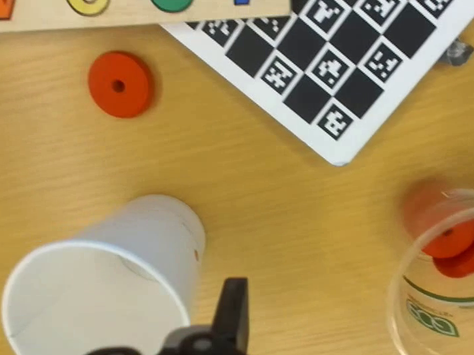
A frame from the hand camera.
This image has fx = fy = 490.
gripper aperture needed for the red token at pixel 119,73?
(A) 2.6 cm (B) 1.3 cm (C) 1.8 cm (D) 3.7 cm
(D)
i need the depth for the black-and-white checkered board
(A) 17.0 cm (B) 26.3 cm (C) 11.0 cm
(B)
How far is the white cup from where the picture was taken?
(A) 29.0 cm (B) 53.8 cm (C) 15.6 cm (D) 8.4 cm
(A)
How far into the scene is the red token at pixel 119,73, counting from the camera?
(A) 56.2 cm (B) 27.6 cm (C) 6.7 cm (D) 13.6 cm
(B)
